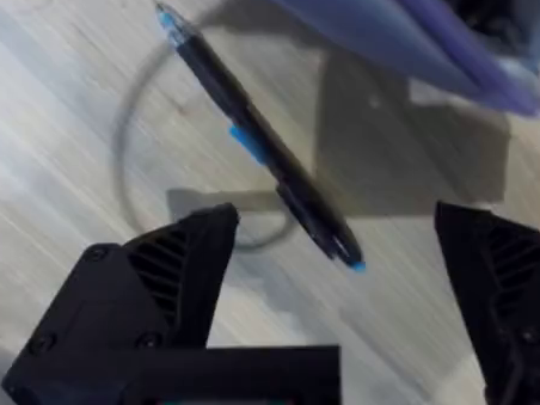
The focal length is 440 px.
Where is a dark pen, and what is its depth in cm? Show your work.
Pixel: (329, 231)
Edge pixels: (156, 5), (359, 271)
Apparent size = √((359 − 156)² + (271 − 5)²) = 335 px
True size ≈ 15.2 cm
Depth = focal length × true size / apparent size = 440 × 15.2 / 335 = 20.0 cm
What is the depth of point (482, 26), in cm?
16.2
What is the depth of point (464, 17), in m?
0.160
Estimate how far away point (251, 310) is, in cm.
24.1
